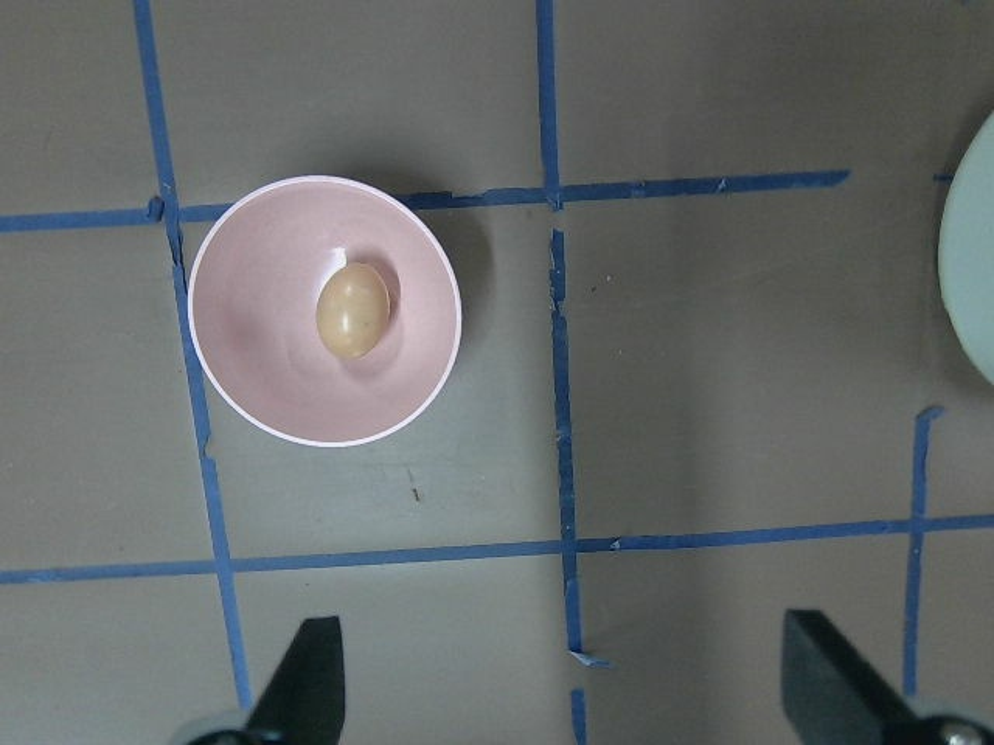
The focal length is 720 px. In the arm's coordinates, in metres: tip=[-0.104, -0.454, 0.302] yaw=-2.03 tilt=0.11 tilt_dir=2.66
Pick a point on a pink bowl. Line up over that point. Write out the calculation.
Pink bowl: pixel (264, 264)
Going straight down, the gripper lands at: (521, 361)
Gap right in the picture ≈ -0.152 m
Gap up in the picture ≈ 0.066 m
Picture right, in the arm's axes = (cos(yaw), sin(yaw)) = (cos(-2.03), sin(-2.03)) = (-0.443, -0.896)
Picture up, in the arm's axes = (-sin(yaw), cos(yaw)) = (0.896, -0.443)
Move = gap right × picture right + gap up × picture up = -0.152 × (-0.443, -0.896) + 0.066 × (0.896, -0.443) = (0.126, 0.107) m
New position = tip + move = (-0.104, -0.454) + (0.126, 0.107) = (0.022, -0.347) m
Distance to move = √(0.126² + 0.107²) = 0.165 m
Lined up before the move (within 0.02 m)? 0.165 ≥ 0.02, so no
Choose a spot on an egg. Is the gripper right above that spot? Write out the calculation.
Egg: pixel (353, 303)
Going straight down, the gripper lands at: (521, 361)
Gap right in the picture ≈ -0.099 m
Gap up in the picture ≈ 0.044 m
Picture right, in the arm's axes = (cos(yaw), sin(yaw)) = (cos(-2.03), sin(-2.03)) = (-0.443, -0.896)
Picture up, in the arm's axes = (-sin(yaw), cos(yaw)) = (0.896, -0.443)
Move = gap right × picture right + gap up × picture up = -0.099 × (-0.443, -0.896) + 0.044 × (0.896, -0.443) = (0.083, 0.069) m
New position = tip + move = (-0.104, -0.454) + (0.083, 0.069) = (-0.021, -0.385) m
Distance to move = √(0.083² + 0.069²) = 0.108 m
Lined up (within 0.02 m)? 0.108 ≥ 0.02, so no
